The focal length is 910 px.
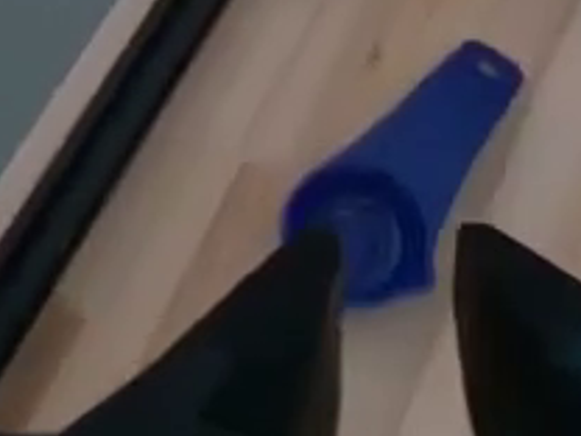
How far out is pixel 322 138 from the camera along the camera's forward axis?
13.86 inches

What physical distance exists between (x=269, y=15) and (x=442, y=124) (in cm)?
8.8

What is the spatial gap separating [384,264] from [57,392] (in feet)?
0.40

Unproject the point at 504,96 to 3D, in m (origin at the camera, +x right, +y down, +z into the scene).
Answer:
(0.084, -0.047, 0.347)

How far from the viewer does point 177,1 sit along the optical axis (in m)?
0.36

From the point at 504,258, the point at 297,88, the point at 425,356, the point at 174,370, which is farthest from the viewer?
the point at 297,88

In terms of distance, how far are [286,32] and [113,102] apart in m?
0.08

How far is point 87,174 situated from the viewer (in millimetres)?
338

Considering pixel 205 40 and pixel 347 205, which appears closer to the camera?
pixel 347 205

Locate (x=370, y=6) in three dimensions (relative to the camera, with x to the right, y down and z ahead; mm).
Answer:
(33, -88, 369)

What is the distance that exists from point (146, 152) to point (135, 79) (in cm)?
2.8

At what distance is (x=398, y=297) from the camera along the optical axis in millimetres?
331

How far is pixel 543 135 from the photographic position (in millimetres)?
352

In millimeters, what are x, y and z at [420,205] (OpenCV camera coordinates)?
(47, -5, 322)

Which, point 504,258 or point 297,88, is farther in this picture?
point 297,88

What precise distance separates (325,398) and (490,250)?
0.03 m

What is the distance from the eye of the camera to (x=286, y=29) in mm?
366

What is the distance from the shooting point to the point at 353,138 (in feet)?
1.15

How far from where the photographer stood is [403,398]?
1.061 feet

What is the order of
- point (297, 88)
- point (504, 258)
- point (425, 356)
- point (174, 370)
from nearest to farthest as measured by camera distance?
1. point (174, 370)
2. point (504, 258)
3. point (425, 356)
4. point (297, 88)

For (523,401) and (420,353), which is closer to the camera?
(523,401)

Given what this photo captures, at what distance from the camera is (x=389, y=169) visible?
0.33m

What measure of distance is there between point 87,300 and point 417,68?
15.5 cm
